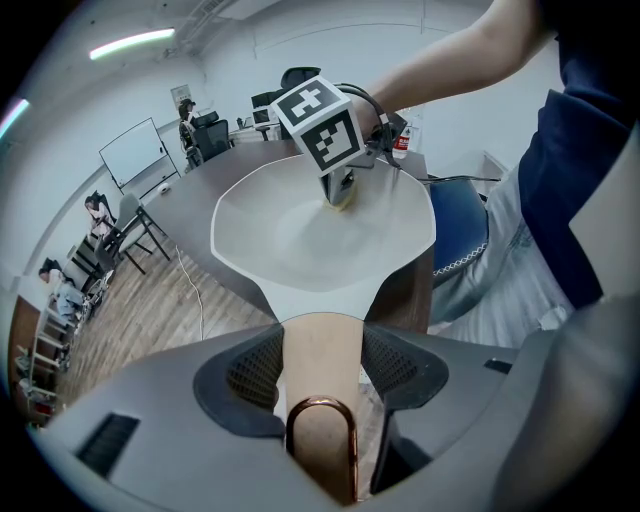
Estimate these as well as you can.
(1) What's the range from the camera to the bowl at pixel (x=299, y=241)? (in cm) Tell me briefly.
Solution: The depth is 25.8 cm.
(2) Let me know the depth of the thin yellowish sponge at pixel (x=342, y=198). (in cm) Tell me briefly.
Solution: Looks like 27.2 cm.
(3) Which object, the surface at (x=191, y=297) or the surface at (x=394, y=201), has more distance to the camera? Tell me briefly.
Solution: The surface at (x=191, y=297) is further.
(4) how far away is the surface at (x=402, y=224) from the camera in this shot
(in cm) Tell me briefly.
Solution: 21.7 cm, roughly.
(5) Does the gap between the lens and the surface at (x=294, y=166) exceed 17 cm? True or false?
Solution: True.
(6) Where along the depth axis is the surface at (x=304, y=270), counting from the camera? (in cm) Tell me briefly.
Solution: About 22.4 cm.
